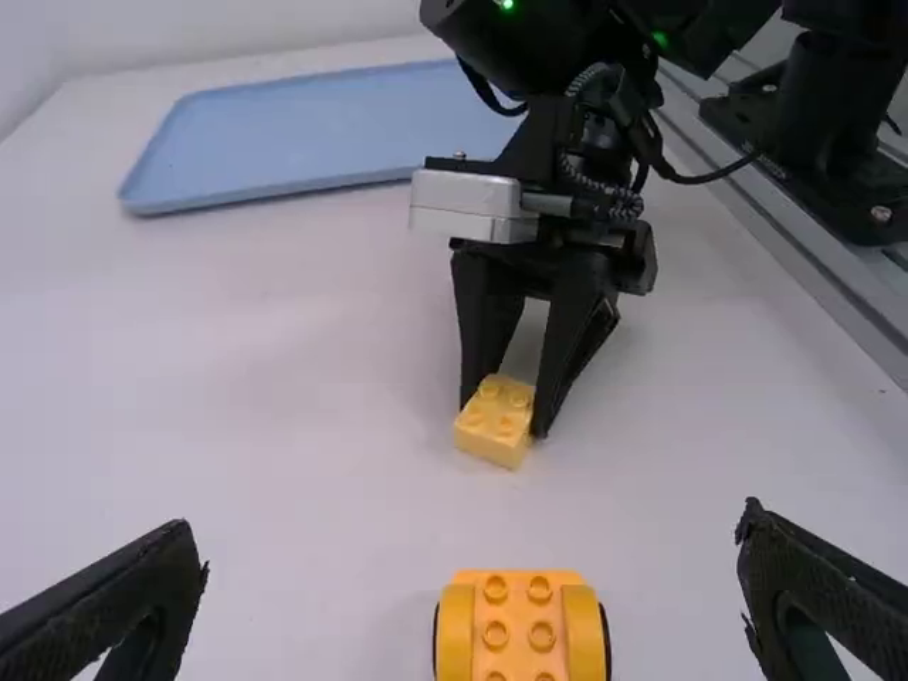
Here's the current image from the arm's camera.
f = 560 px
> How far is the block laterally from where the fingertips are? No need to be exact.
right by 14 mm
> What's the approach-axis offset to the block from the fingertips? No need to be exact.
148 mm
